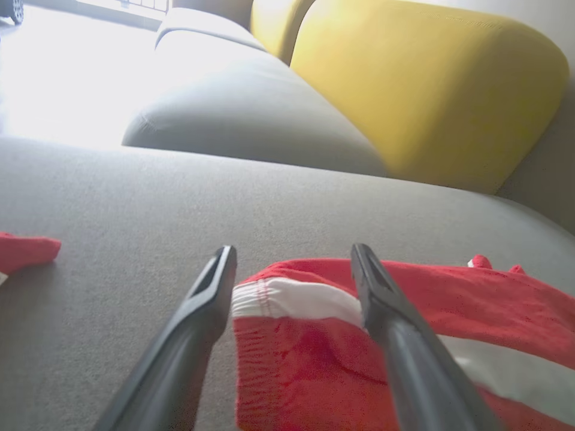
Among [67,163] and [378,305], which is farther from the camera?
[67,163]

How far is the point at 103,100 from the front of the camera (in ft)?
4.602

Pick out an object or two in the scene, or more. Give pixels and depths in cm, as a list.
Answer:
- red shorts [297,371]: 13.5 cm
- yellow cushion [429,90]: 65.7 cm

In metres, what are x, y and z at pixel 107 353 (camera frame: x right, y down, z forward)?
(-0.100, 0.077, 0.158)

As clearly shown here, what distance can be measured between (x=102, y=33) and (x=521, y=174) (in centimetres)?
315.5

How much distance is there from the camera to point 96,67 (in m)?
1.753

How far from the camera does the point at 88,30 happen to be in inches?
96.61

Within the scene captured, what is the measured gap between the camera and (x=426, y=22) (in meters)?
0.710

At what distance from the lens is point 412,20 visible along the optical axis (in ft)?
2.477

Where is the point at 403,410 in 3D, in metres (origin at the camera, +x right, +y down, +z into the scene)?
(0.025, 0.042, 0.060)

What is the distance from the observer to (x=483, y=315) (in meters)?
0.186

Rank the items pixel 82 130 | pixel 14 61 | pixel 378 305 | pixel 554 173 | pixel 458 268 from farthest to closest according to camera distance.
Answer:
pixel 14 61 → pixel 82 130 → pixel 554 173 → pixel 458 268 → pixel 378 305

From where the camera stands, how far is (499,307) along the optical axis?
0.655 ft

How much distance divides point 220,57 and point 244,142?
0.577 meters

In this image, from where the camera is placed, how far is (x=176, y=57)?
0.861 metres

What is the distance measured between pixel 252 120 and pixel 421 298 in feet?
1.650

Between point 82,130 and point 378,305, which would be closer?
point 378,305

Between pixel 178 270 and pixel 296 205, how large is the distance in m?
0.156
